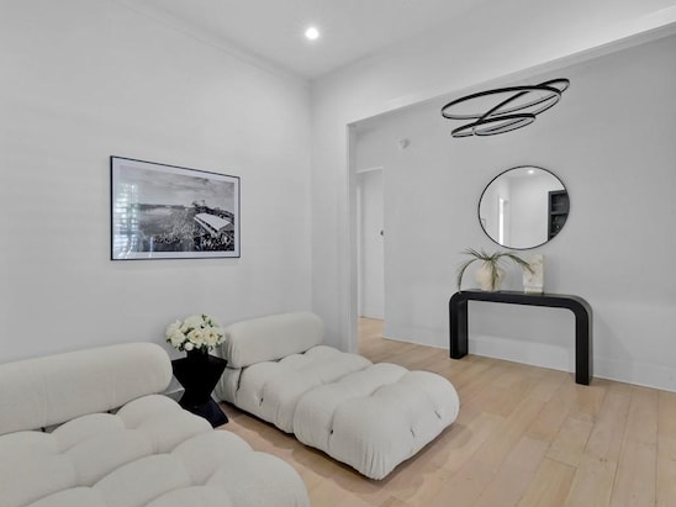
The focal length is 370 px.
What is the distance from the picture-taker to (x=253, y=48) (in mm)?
3328

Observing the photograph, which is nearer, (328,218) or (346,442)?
(346,442)

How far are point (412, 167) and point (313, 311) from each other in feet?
7.78

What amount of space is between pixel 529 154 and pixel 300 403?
11.4 ft

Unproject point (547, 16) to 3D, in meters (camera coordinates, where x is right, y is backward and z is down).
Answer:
(1.39, -2.53, -1.58)

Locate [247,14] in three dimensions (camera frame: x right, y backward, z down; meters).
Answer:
(-0.71, -2.85, -1.86)

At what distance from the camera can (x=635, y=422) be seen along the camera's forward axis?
2.75 meters

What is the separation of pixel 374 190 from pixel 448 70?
11.6 feet

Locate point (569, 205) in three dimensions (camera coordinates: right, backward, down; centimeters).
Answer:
(232, -385, -49)

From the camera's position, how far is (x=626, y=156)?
3.54 metres

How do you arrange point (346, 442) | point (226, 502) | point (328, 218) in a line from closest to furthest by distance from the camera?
1. point (226, 502)
2. point (346, 442)
3. point (328, 218)

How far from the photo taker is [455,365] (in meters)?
4.05

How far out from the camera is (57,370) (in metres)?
2.05

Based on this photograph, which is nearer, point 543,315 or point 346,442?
point 346,442

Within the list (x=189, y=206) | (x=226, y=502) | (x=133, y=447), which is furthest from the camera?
(x=189, y=206)

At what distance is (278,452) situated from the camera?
2.31 m

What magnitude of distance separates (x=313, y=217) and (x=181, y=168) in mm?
1496

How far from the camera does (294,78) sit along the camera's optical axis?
3824mm

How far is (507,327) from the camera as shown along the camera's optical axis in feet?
13.9

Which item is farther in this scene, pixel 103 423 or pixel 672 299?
pixel 672 299

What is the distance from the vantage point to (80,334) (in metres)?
2.40

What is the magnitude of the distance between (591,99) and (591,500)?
3429 mm

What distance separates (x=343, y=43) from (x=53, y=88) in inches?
89.1
